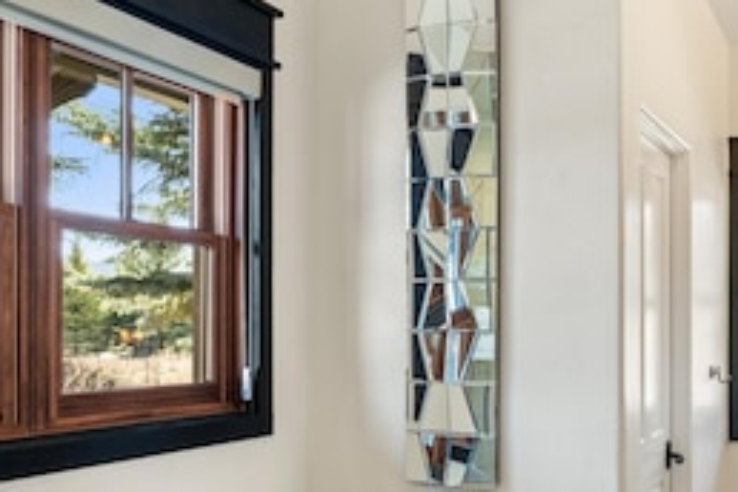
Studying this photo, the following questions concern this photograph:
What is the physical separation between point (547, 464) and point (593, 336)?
40cm

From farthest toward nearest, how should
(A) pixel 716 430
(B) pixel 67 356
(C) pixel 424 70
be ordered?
(A) pixel 716 430, (C) pixel 424 70, (B) pixel 67 356

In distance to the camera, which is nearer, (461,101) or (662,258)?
(461,101)

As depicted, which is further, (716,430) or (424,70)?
(716,430)

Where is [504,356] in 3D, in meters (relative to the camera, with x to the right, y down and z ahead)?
(0.40, 0.33, 2.43)

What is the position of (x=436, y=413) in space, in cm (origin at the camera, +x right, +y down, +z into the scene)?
(21, 50, 250)

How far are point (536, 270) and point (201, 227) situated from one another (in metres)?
0.96

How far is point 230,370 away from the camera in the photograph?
103 inches

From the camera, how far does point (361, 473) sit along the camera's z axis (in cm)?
269

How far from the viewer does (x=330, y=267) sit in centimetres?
282

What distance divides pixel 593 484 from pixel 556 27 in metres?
1.32

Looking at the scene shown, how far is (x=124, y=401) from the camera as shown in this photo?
2.33m

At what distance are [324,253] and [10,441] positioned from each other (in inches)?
44.6

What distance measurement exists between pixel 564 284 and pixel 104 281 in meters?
1.20

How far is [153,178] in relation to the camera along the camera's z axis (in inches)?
97.2

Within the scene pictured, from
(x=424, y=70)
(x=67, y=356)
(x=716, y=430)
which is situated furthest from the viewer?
(x=716, y=430)

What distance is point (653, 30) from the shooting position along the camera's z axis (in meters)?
2.66

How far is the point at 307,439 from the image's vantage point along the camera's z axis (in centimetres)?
279

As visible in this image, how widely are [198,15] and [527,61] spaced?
894mm

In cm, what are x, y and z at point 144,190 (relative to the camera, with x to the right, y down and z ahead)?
(-56, -13, 244)

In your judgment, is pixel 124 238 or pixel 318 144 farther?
pixel 318 144

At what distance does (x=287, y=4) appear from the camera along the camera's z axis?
9.31ft

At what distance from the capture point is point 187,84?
2466mm
